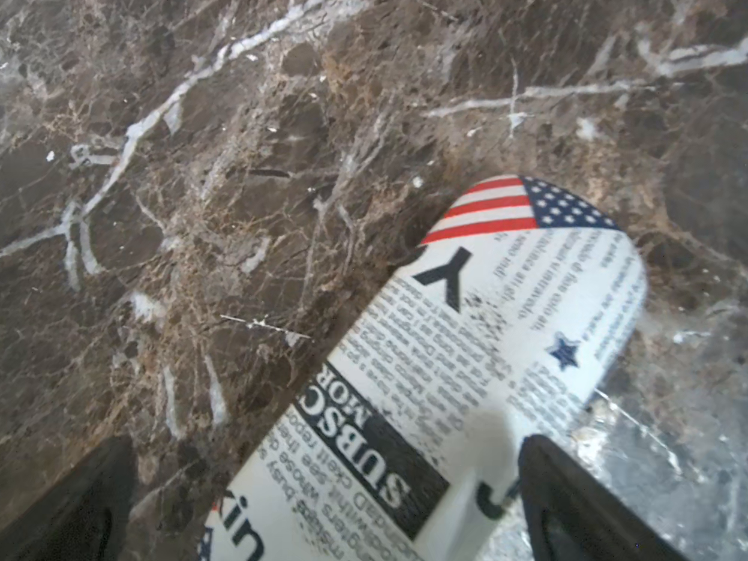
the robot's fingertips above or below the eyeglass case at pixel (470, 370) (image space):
Below.
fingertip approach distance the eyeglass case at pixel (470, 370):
20 mm.
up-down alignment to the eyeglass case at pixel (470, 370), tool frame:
6 mm up.
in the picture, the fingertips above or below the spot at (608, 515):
Above.
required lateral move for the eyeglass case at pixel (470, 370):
Right.
